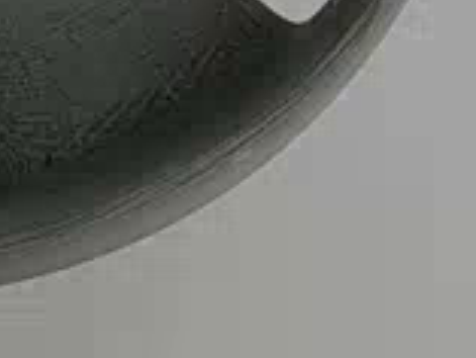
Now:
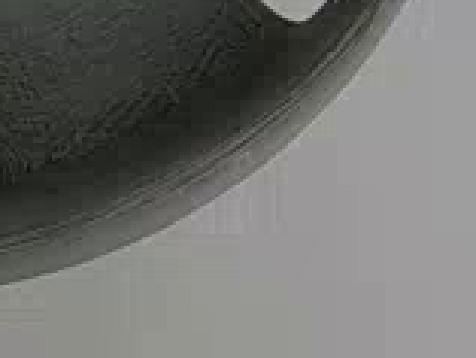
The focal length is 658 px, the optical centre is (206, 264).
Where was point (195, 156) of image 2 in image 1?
moved
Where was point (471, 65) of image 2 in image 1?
[422, 19]
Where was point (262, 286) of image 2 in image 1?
[232, 216]
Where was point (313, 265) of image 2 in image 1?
[277, 198]
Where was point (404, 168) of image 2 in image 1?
[359, 112]
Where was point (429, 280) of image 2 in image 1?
[378, 211]
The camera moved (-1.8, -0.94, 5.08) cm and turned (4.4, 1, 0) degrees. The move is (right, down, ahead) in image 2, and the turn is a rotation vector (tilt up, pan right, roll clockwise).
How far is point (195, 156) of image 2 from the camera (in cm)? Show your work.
In image 1: it moved, so can't triangulate
Depth ≈ 12.9 cm
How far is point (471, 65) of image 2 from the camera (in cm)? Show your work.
In image 1: (422, 19)
Lens distortion: small
Corrected for the turn = (422, 19) rotated by (-4.4, -1, 0) degrees = (404, 76)
Disparity in x = 404 - 471 = -67 px
Pixels from centre = 404 - 206 = 198 px
Depth = (focal length * move right - pixels from centre * move ahead) / disparity = (658 * (-1.8) - 198 * 5.08) / (-67) = (-1184.4 - 1005.84) / (-67) = -2190.24 / (-67) = 32.7 cm
